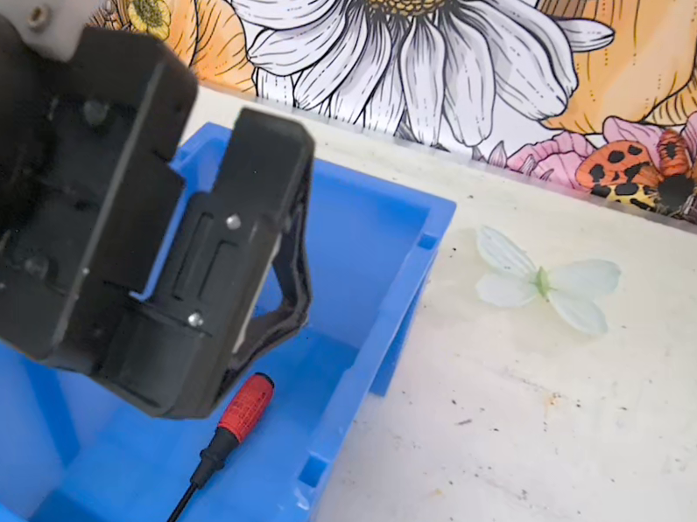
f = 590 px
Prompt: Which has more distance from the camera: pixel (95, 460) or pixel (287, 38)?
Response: That's pixel (287, 38).

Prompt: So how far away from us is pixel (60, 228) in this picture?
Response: Depth: 113 mm.

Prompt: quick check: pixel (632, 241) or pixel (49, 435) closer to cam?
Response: The nearer one is pixel (49, 435).

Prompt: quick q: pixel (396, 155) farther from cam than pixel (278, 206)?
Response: Yes.

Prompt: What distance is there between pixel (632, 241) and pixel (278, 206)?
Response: Approximately 457 mm.

